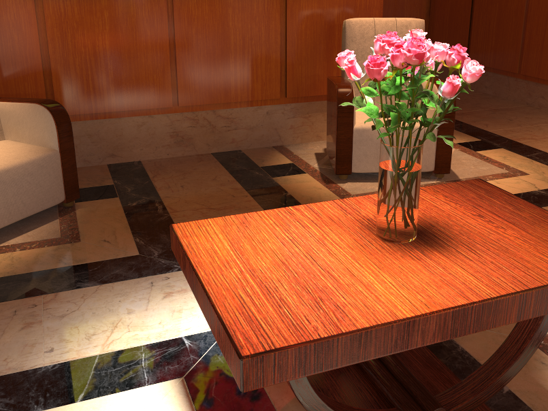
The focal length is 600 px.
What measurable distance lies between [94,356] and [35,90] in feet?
7.34

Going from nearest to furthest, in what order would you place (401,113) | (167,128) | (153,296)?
(401,113) < (153,296) < (167,128)

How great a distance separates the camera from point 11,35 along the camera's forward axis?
143 inches

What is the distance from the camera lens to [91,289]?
8.44ft

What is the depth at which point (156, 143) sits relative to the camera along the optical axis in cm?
422

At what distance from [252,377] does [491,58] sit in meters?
5.73

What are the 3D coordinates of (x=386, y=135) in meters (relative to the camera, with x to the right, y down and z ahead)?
(0.30, -0.19, 1.57)

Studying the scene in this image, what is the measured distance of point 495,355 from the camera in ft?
5.98

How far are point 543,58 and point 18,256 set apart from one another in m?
4.83

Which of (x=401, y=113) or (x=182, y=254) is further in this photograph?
(x=182, y=254)

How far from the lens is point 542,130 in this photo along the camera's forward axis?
492cm

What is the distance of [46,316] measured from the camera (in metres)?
2.38

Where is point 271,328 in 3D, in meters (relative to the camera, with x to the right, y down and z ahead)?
(0.00, 0.27, 1.34)

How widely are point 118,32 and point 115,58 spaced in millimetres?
167

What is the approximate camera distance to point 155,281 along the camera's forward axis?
2.63 meters

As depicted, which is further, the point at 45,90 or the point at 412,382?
the point at 45,90

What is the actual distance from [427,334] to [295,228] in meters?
0.56

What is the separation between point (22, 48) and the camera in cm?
367

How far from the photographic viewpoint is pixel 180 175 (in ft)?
12.8

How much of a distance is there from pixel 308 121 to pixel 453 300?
128 inches

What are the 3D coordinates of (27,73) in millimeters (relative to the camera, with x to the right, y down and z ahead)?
(-1532, -824, 3736)

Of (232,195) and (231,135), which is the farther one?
(231,135)

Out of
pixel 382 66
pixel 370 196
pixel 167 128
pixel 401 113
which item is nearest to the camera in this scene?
pixel 382 66
